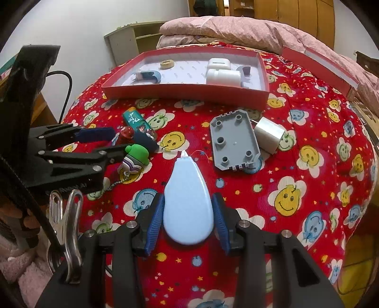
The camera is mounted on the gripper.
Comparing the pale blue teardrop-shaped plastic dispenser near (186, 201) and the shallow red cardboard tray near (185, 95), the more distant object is the shallow red cardboard tray.
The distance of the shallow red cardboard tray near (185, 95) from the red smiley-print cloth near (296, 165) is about 16 centimetres.
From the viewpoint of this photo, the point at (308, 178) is 11 centimetres away.
